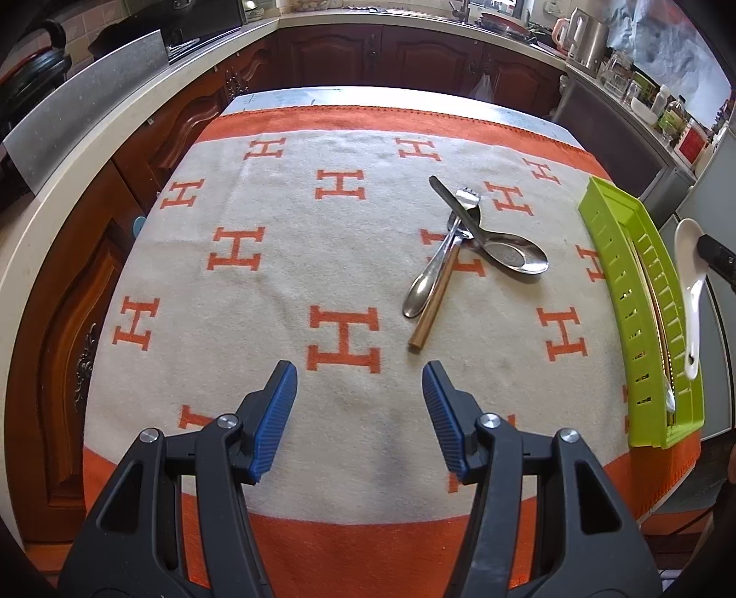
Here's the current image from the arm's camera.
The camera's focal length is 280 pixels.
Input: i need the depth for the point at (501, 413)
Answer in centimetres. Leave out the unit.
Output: 15.5
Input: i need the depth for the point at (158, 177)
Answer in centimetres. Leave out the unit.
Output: 34.0
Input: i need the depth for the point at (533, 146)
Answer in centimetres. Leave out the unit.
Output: 32.7
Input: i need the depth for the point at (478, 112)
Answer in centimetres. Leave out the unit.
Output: 37.2
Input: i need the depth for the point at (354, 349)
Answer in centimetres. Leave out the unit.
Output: 17.7
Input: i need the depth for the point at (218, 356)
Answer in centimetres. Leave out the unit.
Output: 17.0
